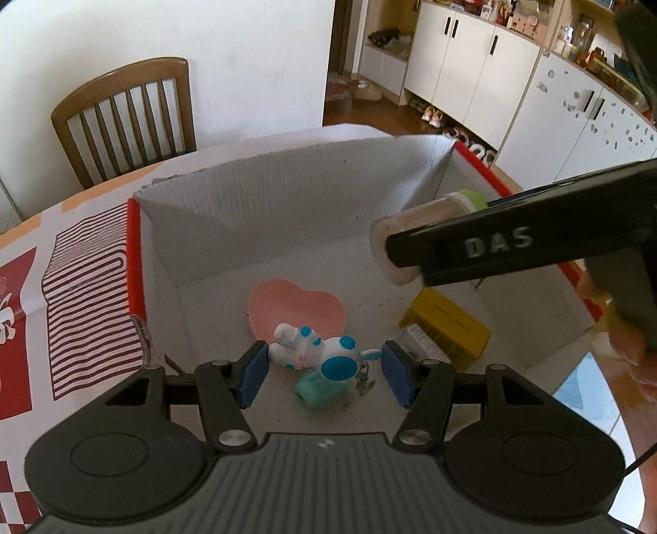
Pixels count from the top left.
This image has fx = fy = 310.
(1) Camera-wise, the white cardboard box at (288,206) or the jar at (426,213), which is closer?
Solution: The jar.
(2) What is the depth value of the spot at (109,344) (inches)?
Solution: About 8.2 in from the camera.
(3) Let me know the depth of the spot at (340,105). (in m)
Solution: Looks like 2.151 m.
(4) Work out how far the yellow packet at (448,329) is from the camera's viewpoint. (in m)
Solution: About 0.218 m.
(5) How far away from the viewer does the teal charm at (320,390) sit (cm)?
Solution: The depth is 19.5 cm.
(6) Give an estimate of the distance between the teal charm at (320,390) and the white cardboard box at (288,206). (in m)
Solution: It's about 0.142 m.
